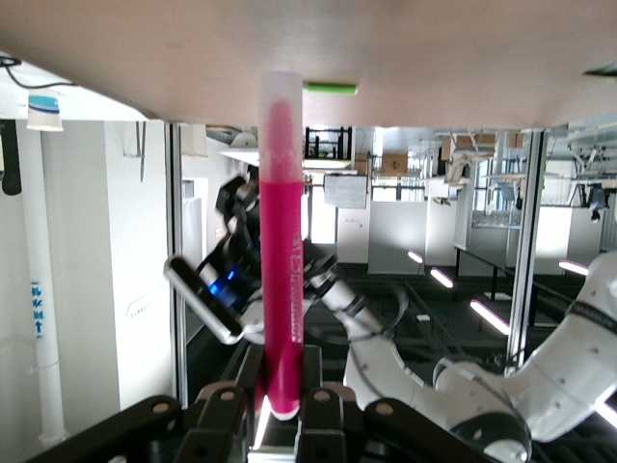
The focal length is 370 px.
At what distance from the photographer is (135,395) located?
2.88m

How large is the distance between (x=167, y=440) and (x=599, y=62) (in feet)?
2.38

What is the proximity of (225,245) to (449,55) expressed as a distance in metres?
0.43

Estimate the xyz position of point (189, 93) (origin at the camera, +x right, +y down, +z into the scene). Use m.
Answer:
(-0.264, -0.304, 0.808)

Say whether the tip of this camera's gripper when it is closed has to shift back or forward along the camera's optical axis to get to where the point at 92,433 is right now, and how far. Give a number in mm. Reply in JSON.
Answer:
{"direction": "back", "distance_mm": 63}

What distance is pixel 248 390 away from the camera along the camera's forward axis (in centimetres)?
12.6

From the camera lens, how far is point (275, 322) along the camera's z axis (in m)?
0.14

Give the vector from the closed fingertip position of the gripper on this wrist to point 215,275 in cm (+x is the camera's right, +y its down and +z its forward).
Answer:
(-9.5, -1.3, 24.9)

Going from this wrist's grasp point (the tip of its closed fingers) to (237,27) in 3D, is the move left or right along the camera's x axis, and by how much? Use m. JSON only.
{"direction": "left", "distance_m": 0.081}

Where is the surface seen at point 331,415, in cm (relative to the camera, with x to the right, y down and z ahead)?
(0.6, 5.3, 10.8)

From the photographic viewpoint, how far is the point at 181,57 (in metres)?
0.58

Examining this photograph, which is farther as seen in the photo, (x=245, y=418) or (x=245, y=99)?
(x=245, y=99)

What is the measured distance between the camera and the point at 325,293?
0.54 metres

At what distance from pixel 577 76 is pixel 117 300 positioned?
2787mm

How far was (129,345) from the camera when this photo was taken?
2.78 m

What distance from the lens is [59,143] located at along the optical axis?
236.7 centimetres

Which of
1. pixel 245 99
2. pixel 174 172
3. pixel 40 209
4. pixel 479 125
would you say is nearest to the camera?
pixel 245 99

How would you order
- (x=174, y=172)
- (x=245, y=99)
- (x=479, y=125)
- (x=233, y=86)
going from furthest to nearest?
1. (x=174, y=172)
2. (x=479, y=125)
3. (x=245, y=99)
4. (x=233, y=86)

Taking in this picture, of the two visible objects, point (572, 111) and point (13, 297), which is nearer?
point (572, 111)

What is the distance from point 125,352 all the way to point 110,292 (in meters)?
0.51

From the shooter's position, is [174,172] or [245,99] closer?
[245,99]

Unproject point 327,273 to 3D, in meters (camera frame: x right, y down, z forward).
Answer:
(0.023, 0.056, 0.517)

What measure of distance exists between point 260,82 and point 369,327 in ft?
1.63

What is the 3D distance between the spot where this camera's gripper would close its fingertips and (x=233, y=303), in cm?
25.0

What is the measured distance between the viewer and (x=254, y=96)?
836 mm

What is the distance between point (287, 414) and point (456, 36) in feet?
1.64

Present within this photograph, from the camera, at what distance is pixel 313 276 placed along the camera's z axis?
499 mm
